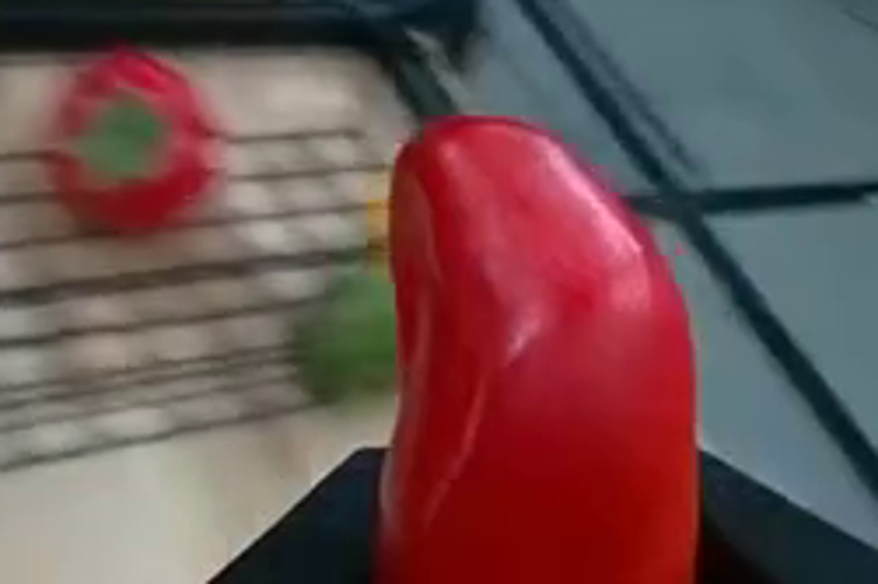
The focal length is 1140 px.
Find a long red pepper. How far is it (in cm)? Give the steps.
Location: (536, 501)
Edges: (376, 539), (701, 531)
Span in pixels = √((701 − 376)² + (539 − 531)²) = 325 px
Physical span ≈ 2.3 cm
Distance from the camera = focal length × physical span / span in pixels = 1140 × 2.3 / 325 = 8.1 cm
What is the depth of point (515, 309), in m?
0.078
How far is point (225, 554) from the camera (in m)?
0.386
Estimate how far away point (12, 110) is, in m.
0.494
